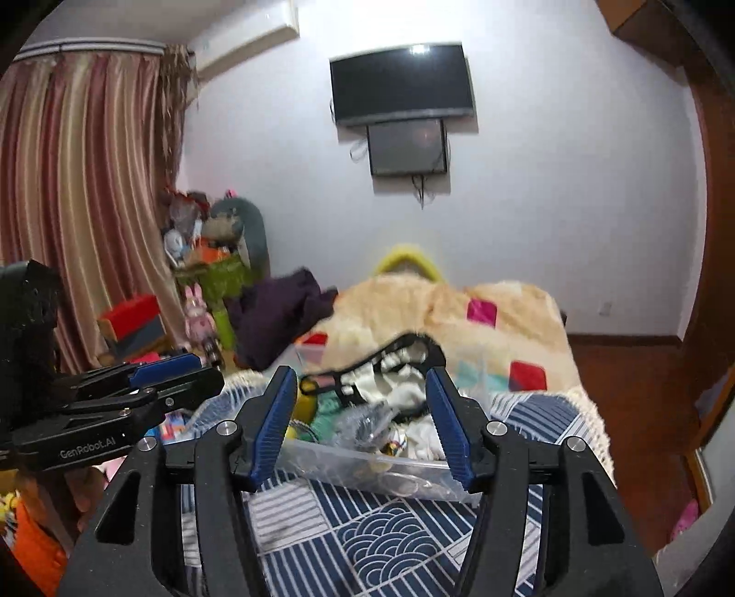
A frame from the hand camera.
camera-to-spot at (506, 157) minus camera-to-cream fleece blanket at pixel (460, 312)?
Answer: About 44 centimetres.
How far into the scene is the spot at (591, 360), counting from the camera?
Answer: About 126 centimetres.
does the dark purple garment at pixel (280, 303) sit closer to the lens than the blue patterned bedspread at pixel (381, 542) does
Return a boolean.
Answer: False
